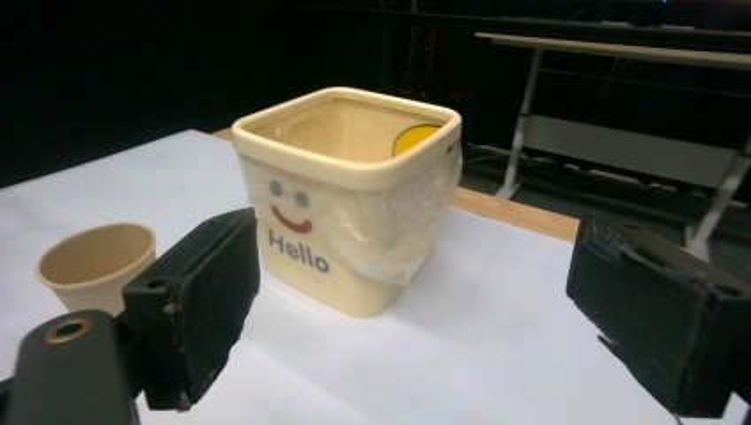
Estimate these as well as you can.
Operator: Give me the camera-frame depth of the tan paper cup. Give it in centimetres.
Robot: 29.6 cm
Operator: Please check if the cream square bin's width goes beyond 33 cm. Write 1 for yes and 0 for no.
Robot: 0
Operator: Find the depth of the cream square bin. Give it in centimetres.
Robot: 26.5 cm
